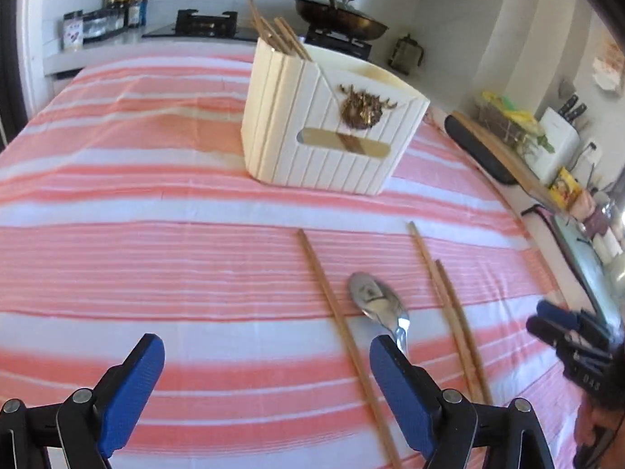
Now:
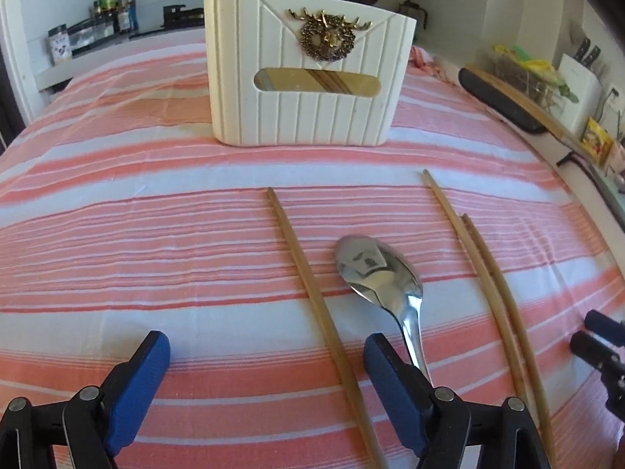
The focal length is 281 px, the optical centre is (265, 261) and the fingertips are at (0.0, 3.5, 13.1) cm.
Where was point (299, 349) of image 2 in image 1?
[331, 352]
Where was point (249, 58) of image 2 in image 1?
[298, 117]
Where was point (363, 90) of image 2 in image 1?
[376, 152]
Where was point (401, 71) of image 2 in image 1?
[408, 141]
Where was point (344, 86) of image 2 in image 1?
[361, 148]
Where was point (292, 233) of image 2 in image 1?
[321, 268]
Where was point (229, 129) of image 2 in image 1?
[265, 170]
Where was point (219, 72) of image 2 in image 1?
[269, 122]
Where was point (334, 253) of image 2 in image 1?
[347, 285]
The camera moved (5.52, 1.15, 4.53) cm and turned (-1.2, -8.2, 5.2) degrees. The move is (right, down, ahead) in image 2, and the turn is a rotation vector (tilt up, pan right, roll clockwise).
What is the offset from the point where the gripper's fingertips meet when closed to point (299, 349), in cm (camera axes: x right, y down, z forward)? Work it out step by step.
Same point in image 1: (331, 352)
Lens distortion: small
Corrected for the turn = (331, 352) rotated by (1.2, 8.2, -5.2) degrees = (383, 341)
Parallax in x = 383 - 299 = 84 px
Pixels from centre = 383 - 265 = 118 px
Depth = (focal length * move right - pixels from centre * move ahead) / parallax = (281 * 5.52 - 118 * 4.53) / 84 = (1551.12 - 534.54) / 84 = 1016.58 / 84 = 12.1 cm
Right of the camera = (x - centre x) * depth / focal length = (299 - 265) * 12.1 / 281 = 1.5 cm
Down from the camera = (y - centre y) * depth / focal length = (349 - 261) * 12.1 / 281 = 3.8 cm
Offset = (right, down, depth) - fingertips = (1.5, 3.8, 12.1) - (0.0, 3.5, 13.1) = (1.5, 0.3, -1.0) cm
Between the fingers? yes
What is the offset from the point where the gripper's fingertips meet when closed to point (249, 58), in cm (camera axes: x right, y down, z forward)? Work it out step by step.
Same point in image 1: (298, 117)
Lens distortion: too large to triangulate
Depth ~ 15.2 cm
Right of the camera ~ -1.0 cm
Down from the camera ~ -13.6 cm
Offset = (right, down, depth) - fingertips = (-1.0, -13.6, 15.2) - (0.0, 3.5, 13.1) = (-1.0, -17.1, 2.1) cm
Between the fingers? no
